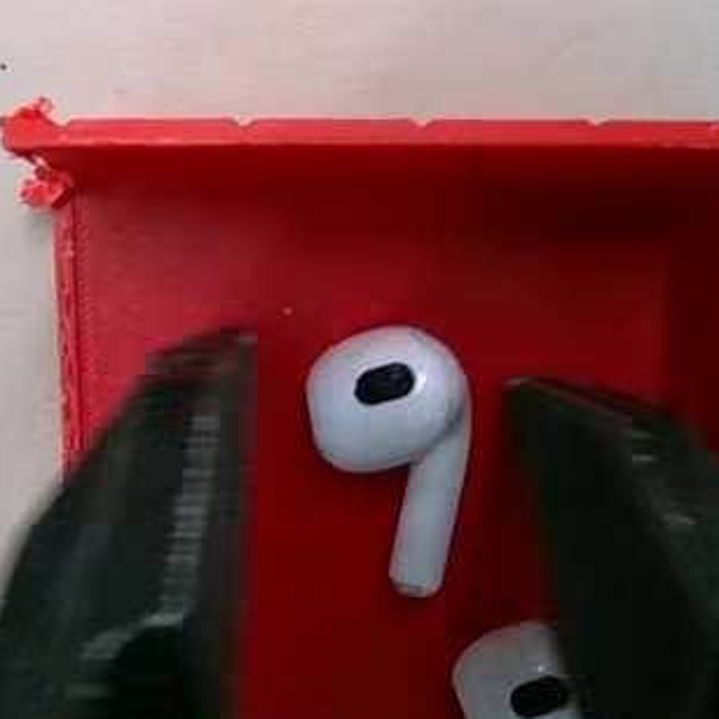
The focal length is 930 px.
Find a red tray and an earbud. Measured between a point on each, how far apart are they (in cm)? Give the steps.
Red tray: at (656, 261), depth ≈ 11.1 cm
Earbud: at (387, 394), depth ≈ 10.3 cm
Difference across the image ≈ 3.7 cm
Depth difference = 11.1 - 10.3 = 0.8 cm
Straight-line distance = √(difference across the image² + depth difference²) = √(3.7² + 0.8²) = 3.8 cm
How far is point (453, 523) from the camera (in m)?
0.108
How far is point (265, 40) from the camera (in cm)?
10.9
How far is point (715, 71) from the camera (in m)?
0.110
